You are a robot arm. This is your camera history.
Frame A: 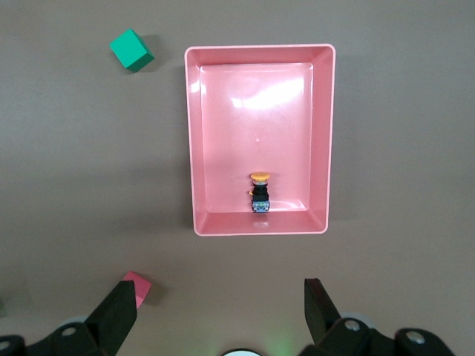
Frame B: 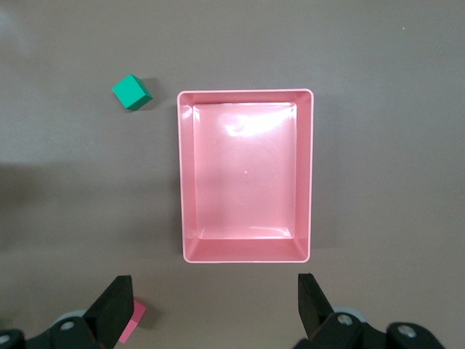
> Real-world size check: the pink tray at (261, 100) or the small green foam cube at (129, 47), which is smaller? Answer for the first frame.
the small green foam cube
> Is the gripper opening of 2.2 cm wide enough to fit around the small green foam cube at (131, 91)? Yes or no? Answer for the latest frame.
no
